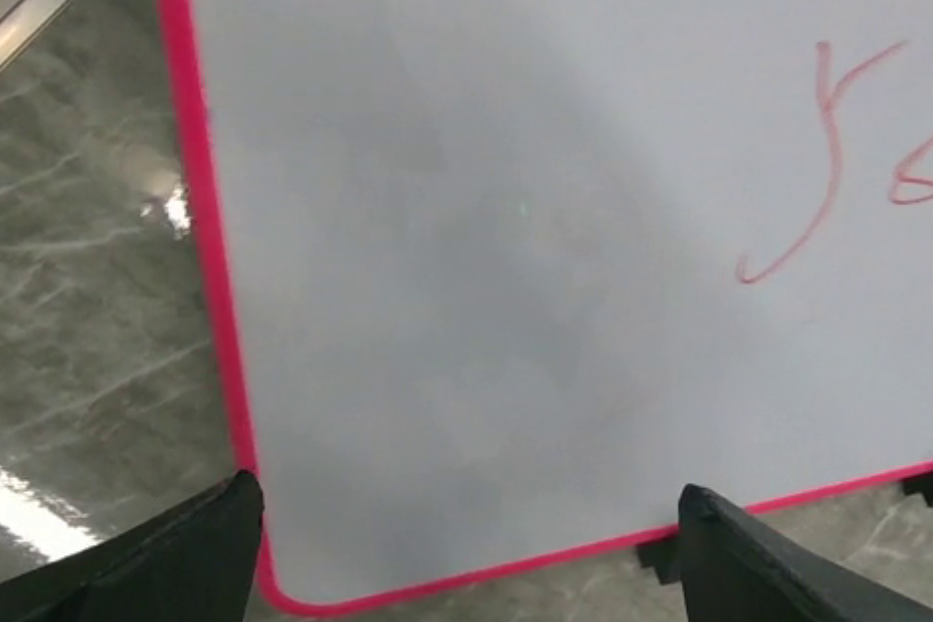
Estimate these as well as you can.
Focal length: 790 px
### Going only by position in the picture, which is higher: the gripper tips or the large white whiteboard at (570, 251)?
The large white whiteboard at (570, 251) is higher in the picture.

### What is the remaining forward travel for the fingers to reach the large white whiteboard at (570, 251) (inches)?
Roughly 3.4 in ahead of the tips.

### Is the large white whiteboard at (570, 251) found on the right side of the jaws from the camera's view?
yes

